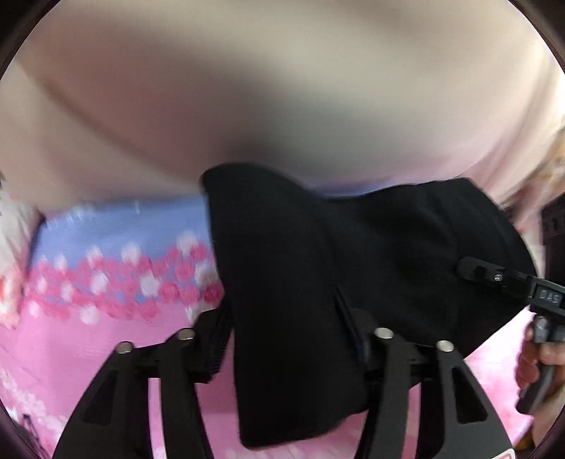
how far away is the bed @ (106, 317) from the camera in this shot
I need it in metres. Just the number.
Answer:
0.214
